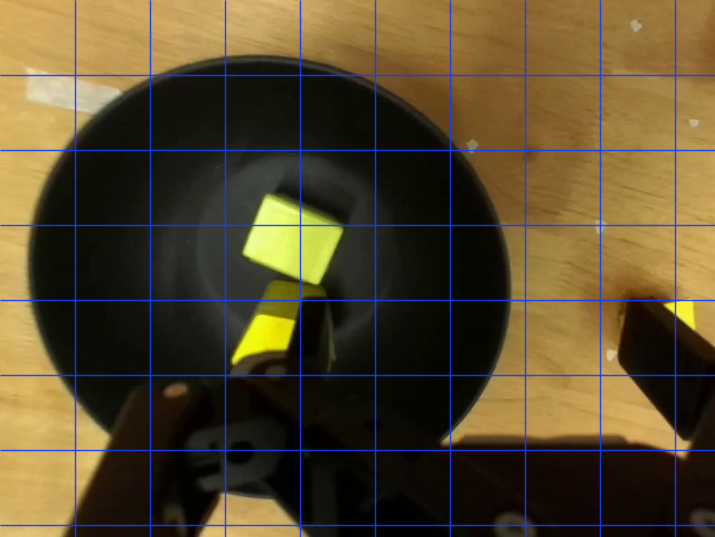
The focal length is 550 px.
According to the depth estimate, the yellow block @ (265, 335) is 8.8 inches from the camera.
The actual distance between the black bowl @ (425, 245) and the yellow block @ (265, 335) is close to 3.1 inches.
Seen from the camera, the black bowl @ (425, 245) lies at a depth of 9.4 inches.
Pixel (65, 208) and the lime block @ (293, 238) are 3.2 inches apart.
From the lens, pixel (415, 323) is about 9.9 inches away.
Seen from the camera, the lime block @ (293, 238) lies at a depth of 8.7 inches.
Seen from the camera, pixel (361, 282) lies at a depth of 10.2 inches.
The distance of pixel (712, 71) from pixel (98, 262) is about 10.5 inches.
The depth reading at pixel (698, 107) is 9.1 inches.
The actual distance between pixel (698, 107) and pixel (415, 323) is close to 6.1 inches.
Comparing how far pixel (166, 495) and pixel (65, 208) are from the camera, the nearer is pixel (166, 495).
